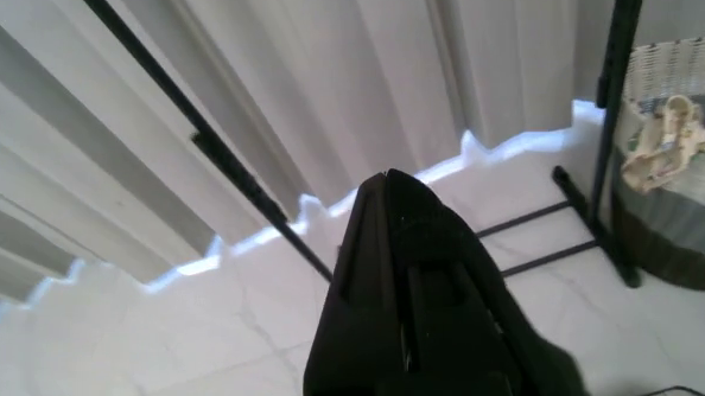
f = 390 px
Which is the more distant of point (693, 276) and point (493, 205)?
point (493, 205)
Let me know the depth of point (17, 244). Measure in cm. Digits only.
152.0
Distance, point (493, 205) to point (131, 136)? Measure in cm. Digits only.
112.8
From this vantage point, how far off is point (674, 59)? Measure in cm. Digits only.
80.6
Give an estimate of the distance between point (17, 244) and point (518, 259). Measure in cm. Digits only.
186.2
